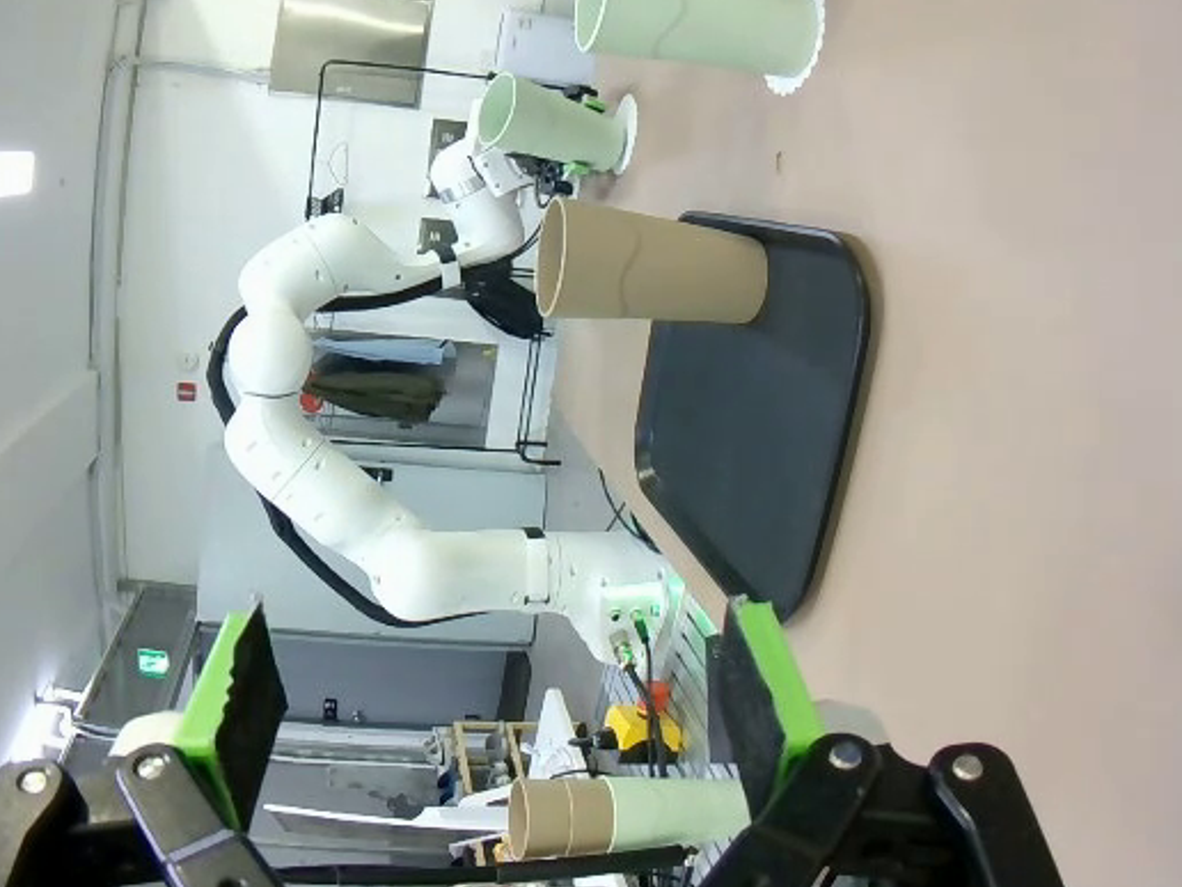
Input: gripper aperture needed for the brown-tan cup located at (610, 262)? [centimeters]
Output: 6.9
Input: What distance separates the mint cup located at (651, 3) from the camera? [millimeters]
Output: 482
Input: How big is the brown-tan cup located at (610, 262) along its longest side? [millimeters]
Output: 168
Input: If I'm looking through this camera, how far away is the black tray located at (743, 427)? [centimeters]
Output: 60.1
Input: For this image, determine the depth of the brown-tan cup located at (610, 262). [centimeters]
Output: 54.6
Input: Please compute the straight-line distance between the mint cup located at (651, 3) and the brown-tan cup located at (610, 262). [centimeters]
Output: 17.5
